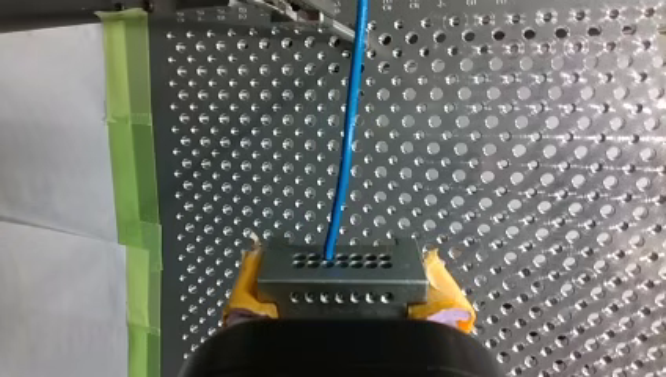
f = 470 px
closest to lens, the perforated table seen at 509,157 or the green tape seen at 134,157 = perforated table
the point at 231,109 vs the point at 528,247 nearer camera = point at 528,247
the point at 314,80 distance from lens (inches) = 14.9
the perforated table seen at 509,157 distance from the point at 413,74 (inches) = 3.7
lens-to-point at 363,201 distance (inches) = 15.1
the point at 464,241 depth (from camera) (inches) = 14.3
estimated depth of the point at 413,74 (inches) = 13.9
